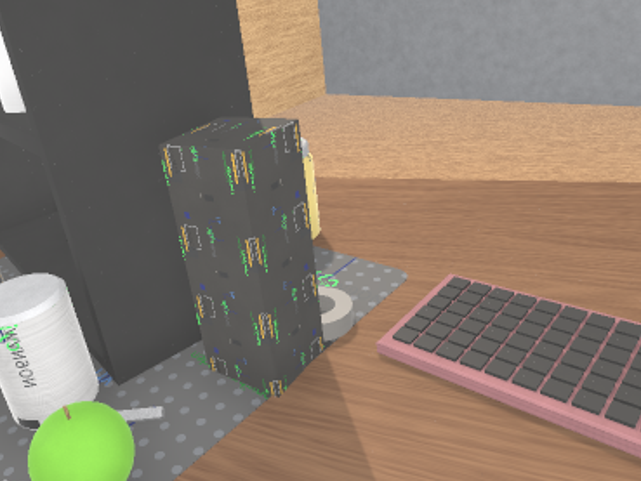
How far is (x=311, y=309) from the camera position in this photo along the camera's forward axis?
18.23 inches

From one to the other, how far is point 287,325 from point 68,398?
0.610ft

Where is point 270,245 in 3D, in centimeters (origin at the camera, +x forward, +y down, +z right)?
(39.5, 0.4, -3.7)

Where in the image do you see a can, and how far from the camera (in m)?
(35, 346), 0.385 m

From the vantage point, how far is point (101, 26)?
1.219ft

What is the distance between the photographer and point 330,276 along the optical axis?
602mm

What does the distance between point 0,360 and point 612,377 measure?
1.442 ft

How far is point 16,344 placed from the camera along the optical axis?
1.240 ft

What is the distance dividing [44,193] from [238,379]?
535mm

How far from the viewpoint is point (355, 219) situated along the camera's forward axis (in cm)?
72.7

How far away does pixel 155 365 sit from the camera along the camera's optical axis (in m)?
0.485

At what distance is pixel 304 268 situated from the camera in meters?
0.442

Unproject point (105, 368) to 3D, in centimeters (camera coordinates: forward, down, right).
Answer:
(48.3, 11.9, -19.9)

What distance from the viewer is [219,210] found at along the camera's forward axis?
0.380 meters
